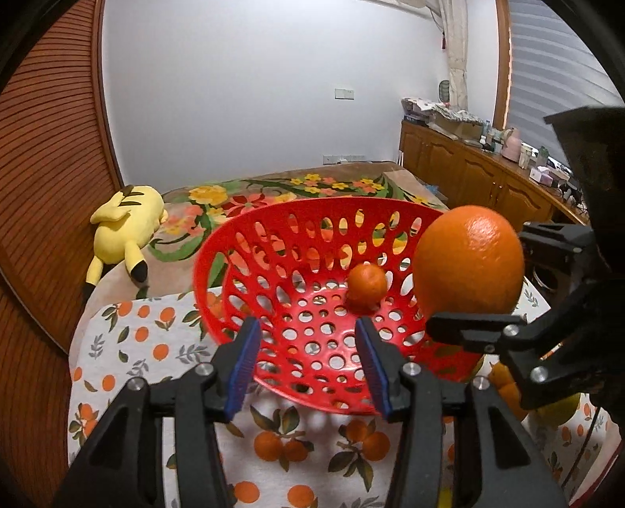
**Tell me how far it is between the fruit-print cloth at x=126, y=353 and the surface at x=270, y=123. (Unit: cm) Number only.**
191.0

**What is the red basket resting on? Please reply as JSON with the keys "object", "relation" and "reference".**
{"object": "red basket", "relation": "on", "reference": "white cloth with a fruit print"}

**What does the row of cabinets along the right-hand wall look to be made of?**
Brown wood

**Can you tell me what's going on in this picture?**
Black robotic grippers are working around a red perforated basket with a small orange fruit in it, while a larger orange is held up at the right, in a bedroom with a floral-covered bed and a yellow plush toy.

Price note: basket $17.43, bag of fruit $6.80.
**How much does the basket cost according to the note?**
$17.43

**Which is closer to the camera if you compare the surface at x=270, y=123 and the surface at x=494, y=256?**
surface at x=494, y=256

**In this picture, how far from the camera is the fruit-print cloth at x=126, y=353 in cm? Number only.**
19.9

**So how far away from us is the surface at x=114, y=332 in this picture in cm? Number only.**
21.7

